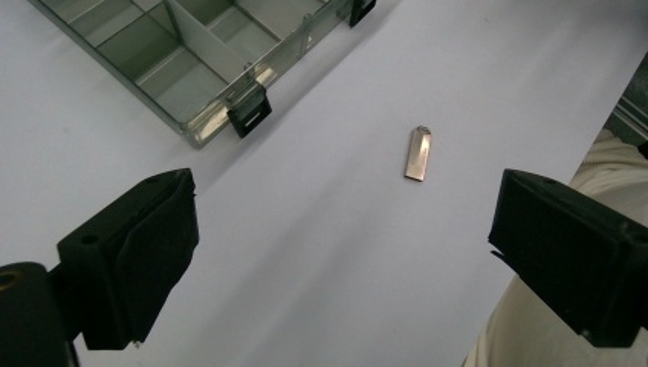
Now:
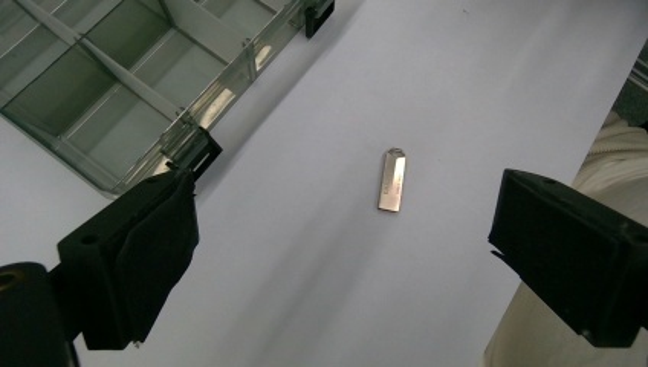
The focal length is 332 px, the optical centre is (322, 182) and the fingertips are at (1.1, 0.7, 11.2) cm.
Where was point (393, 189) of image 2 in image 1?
[419, 161]
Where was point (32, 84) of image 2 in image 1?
[124, 30]
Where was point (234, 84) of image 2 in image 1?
[287, 56]
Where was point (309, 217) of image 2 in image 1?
[343, 177]
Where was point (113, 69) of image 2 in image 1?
[189, 27]
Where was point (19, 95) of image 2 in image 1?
[112, 37]
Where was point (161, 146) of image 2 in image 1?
[229, 92]
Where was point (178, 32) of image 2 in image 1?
[237, 10]
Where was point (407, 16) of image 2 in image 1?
[436, 17]
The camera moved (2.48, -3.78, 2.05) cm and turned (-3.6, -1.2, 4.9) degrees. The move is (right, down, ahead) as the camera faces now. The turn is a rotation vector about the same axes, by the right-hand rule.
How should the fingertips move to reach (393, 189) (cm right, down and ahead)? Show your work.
Same point in image 1: (419, 161)
Lens distortion: small
With the camera's turn undone = (419, 161) rotated by (3.6, 1.2, -4.9) degrees = (424, 131)
Parallax in y = 131 − 189 = -58 px
Pixels from centre = 131 − 182 = -51 px
Depth = (focal length × move down − pixels from centre × move ahead) / parallax = (332 × (-3.78) − (-51) × 2.05) / (-58) = (-1254.96 − (-104.55)) / (-58) = -1150.41 / (-58) = 19.8 cm
Right of the camera = (x − centre x) × depth / focal length = (393 − 322) × 19.8 / 332 = 4.2 cm
Down from the camera = (y − centre y) × depth / focal length = (189 − 182) × 19.8 / 332 = 0.4 cm
Offset = (right, down, depth) − fingertips = (4.2, 0.4, 19.8) − (1.1, 0.7, 11.2) = (3.1, -0.3, 8.6) cm
Would closing now pinch that exact spot? no
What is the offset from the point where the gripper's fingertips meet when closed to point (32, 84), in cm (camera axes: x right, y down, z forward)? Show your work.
Same point in image 1: (124, 30)
Lens distortion: small
With the camera's turn undone = (124, 30) rotated by (3.6, 1.2, -4.9) degrees = (114, 24)
Parallax in x = 114 − 32 = 82 px
Pixels from centre = 114 − 322 = -208 px
Depth = (focal length × move right − pixels from centre × move ahead) / parallax = (332 × 2.48 − (-208) × 2.05) / 82 = (823.36 − (-426.4)) / 82 = 1249.76 / 82 = 15.2 cm
Right of the camera = (x − centre x) × depth / focal length = (32 − 322) × 15.2 / 332 = -13.3 cm
Down from the camera = (y − centre y) × depth / focal length = (84 − 182) × 15.2 / 332 = -4.5 cm
Offset = (right, down, depth) − fingertips = (-13.3, -4.5, 15.2) − (1.1, 0.7, 11.2) = (-14.4, -5.2, 4.0) cm
Would closing now pinch that exact spot? no
